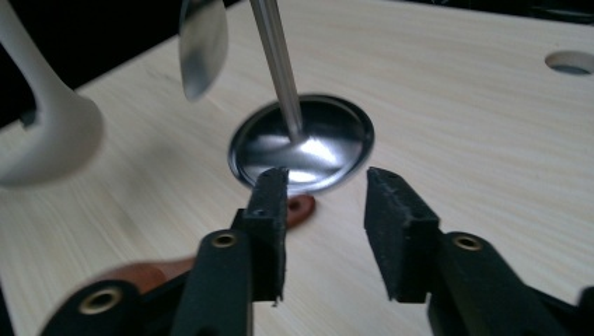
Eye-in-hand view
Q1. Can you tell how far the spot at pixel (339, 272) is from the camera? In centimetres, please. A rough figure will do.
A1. 21 cm from the camera.

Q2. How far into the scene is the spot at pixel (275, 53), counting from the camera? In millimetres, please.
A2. I'd say 234 mm.

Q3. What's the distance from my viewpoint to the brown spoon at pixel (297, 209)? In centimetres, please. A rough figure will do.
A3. Somewhere near 24 cm.

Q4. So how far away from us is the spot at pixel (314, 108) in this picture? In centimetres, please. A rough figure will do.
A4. It's roughly 33 cm from the lens.

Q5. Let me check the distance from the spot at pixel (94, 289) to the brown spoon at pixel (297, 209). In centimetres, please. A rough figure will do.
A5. Around 19 cm, point to point.

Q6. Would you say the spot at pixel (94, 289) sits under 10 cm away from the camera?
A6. yep

